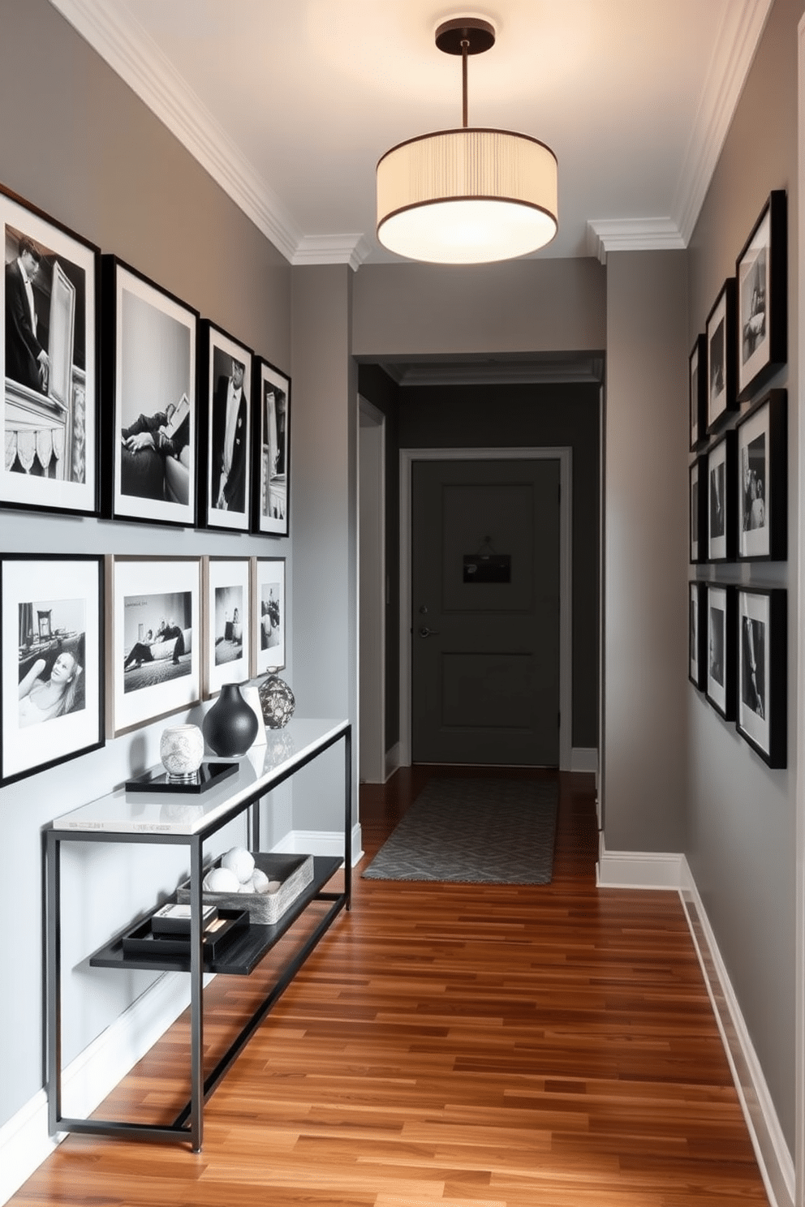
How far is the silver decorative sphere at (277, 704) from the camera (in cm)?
374.6
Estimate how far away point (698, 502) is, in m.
3.801
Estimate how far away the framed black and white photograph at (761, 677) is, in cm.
235.9
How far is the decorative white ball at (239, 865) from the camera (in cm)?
326.2
